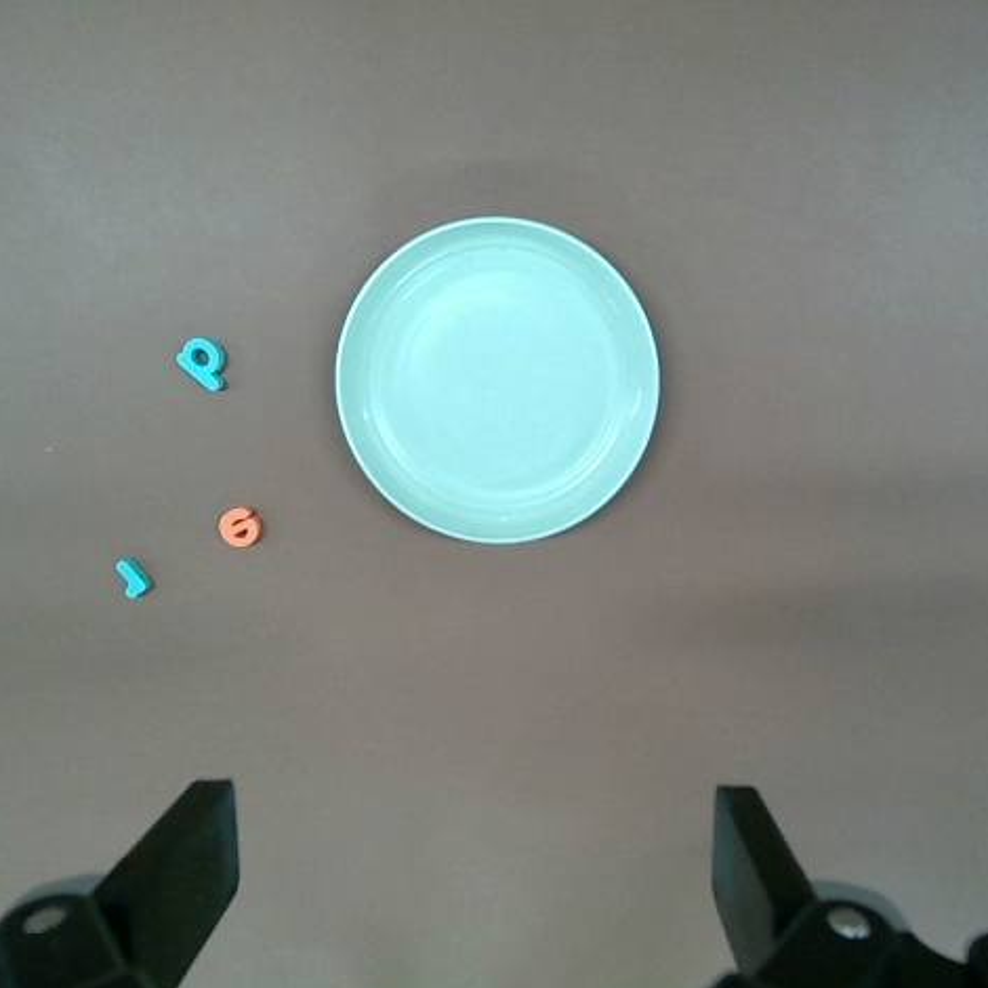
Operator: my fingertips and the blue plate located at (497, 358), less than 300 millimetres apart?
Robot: No
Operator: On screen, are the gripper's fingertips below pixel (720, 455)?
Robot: Yes
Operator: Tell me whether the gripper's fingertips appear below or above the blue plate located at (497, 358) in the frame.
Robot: Below
